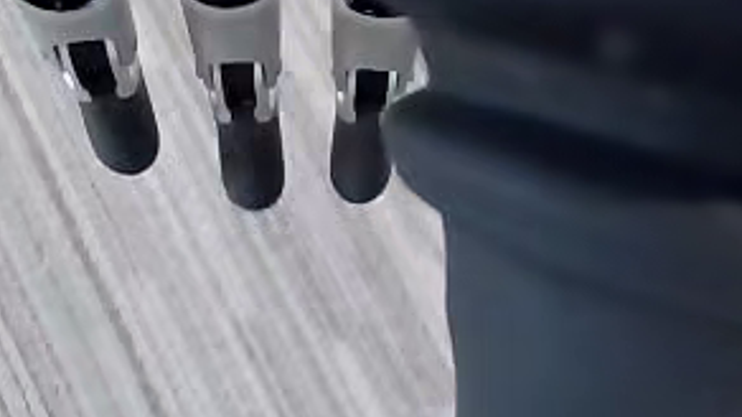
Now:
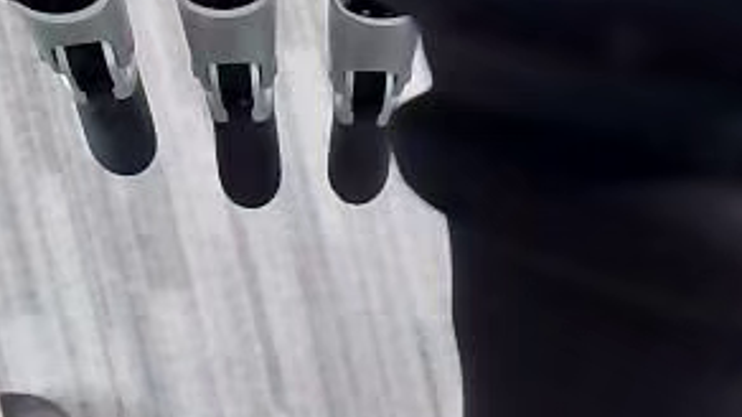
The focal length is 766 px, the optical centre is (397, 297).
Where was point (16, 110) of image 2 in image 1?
[318, 300]
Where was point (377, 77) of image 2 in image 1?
on the gripper
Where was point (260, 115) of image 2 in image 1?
on the gripper
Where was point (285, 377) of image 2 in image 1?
out of view
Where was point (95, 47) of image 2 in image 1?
on the gripper
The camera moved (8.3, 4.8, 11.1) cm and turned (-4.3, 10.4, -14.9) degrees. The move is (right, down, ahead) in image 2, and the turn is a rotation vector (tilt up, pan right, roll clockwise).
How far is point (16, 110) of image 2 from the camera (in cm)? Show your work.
In image 1: (318, 300)
Lens distortion: small
With the camera's turn undone = (318, 300) rotated by (4.3, -10.4, 14.9) degrees = (184, 202)
Disparity in x = 184 - 16 = 168 px
Pixels from centre = 184 - 397 = -213 px
Depth = (focal length * move right - pixels from centre * move ahead) / disparity = (766 * 8.3 - (-213) * 11.1) / 168 = (6357.8 - (-2364.3)) / 168 = 8722.1 / 168 = 51.9 cm
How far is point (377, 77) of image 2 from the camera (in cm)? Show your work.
In image 1: it moves with the camera, so can't triangulate
Depth by eye ≈ 13.1 cm
